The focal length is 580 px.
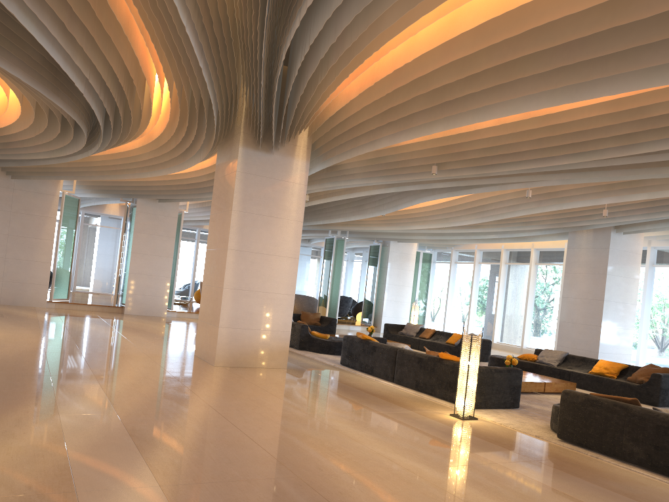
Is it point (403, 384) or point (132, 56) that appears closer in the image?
point (132, 56)

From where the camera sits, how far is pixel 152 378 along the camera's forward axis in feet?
25.0

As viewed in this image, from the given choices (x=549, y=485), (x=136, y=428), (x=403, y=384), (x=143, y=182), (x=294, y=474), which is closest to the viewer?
(x=294, y=474)

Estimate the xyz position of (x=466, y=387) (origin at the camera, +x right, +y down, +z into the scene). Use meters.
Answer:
(1.63, 1.68, 7.03)

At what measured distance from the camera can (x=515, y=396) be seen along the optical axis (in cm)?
801

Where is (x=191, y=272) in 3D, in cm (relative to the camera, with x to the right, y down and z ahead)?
(-643, 98, 2633)

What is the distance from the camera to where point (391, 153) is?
33.1ft

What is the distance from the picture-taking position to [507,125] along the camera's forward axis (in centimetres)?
814

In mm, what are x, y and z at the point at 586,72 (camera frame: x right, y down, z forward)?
(2332, -1651, 5418)

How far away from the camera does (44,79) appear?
7666 millimetres

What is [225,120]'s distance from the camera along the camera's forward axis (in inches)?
396

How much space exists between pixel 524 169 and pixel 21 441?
7.39m

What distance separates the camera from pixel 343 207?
16672 mm

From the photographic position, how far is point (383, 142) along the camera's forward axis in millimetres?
8363

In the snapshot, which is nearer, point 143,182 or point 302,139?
point 302,139

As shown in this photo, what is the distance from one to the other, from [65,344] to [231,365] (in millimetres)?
2982

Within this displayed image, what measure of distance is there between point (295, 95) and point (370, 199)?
7188mm

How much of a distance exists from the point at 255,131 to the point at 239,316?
300 cm

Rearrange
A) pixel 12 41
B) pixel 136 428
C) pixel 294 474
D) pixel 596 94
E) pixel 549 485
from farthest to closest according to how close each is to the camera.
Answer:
pixel 12 41 → pixel 596 94 → pixel 136 428 → pixel 549 485 → pixel 294 474

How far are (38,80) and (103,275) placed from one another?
18.4 metres

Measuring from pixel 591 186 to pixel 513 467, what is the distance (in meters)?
6.74

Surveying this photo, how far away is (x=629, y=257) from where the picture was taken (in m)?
14.0

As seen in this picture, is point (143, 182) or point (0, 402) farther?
point (143, 182)
